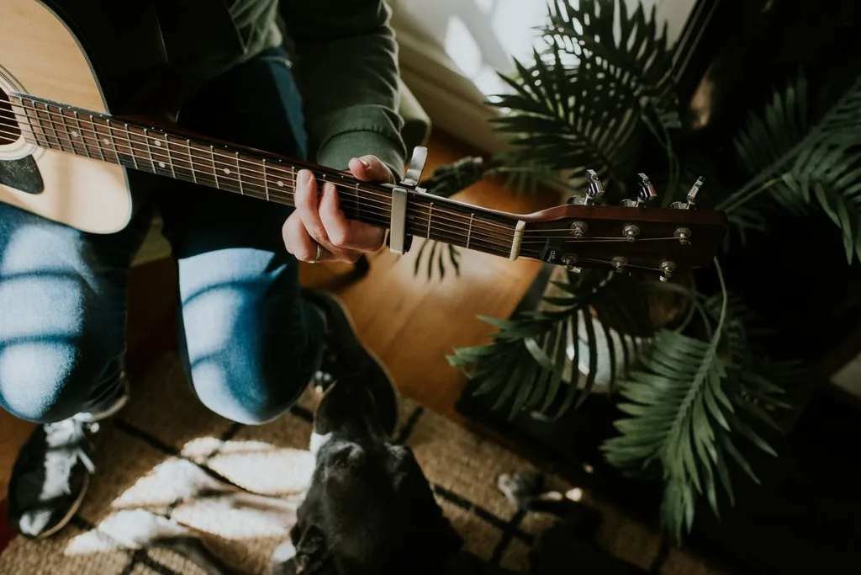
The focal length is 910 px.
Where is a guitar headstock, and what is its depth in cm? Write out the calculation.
Location: (625, 232)
Endpoints: (524, 232), (725, 232)
Size in the image = 725 - 524 = 201 px
Real size ≈ 18.1 cm
Distance = focal length * real size / size in the image = 910 * 18.1 / 201 = 81.9 cm
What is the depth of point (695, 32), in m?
1.081
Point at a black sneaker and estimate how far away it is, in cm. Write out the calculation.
Location: (54, 472)
Endpoints: (19, 533), (124, 381)
Size in the image = sqrt((124 - 19)^2 + (533 - 381)^2) = 185 px
Real size ≈ 23.9 cm
Distance = focal length * real size / size in the image = 910 * 23.9 / 185 = 117.6 cm
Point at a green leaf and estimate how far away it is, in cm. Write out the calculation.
Location: (692, 410)
Endpoints: (664, 527), (718, 265)
Size in the image = sqrt((718 - 664)^2 + (527 - 265)^2) = 268 px
Real size ≈ 29.1 cm
Distance = focal length * real size / size in the image = 910 * 29.1 / 268 = 98.8 cm
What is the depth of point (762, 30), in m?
1.020
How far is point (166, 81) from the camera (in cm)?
94.2
